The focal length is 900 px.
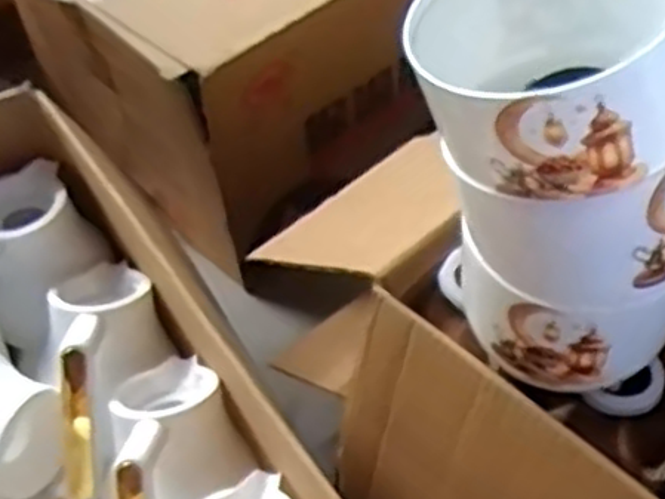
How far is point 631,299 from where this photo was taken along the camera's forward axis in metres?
0.484

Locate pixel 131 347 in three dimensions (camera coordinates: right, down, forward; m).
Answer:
(-0.185, 0.090, 0.857)

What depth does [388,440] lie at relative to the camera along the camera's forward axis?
69.0cm

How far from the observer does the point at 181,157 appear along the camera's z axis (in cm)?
112.3

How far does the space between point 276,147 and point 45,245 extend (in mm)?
299

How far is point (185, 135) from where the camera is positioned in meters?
1.065

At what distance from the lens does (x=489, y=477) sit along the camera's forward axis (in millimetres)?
623

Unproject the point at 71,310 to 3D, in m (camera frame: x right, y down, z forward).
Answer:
(-0.237, 0.055, 0.852)

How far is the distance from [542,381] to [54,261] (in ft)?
1.845

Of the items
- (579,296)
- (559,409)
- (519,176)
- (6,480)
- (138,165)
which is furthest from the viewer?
(138,165)

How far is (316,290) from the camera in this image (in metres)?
1.217

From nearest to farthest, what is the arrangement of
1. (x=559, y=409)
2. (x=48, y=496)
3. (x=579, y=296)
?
(x=579, y=296) < (x=559, y=409) < (x=48, y=496)

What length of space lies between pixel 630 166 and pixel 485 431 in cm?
25.6

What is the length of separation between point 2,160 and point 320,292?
45.2 centimetres

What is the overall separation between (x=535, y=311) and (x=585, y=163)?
123mm

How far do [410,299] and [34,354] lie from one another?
464mm

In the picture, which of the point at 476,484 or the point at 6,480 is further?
the point at 6,480

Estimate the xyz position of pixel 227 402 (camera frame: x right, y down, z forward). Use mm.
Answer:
(-91, 133, 809)

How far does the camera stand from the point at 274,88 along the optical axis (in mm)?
1013

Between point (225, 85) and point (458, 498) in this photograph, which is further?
point (225, 85)

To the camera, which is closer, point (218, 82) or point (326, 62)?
point (218, 82)

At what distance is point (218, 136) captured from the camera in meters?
0.994

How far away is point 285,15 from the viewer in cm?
105.9
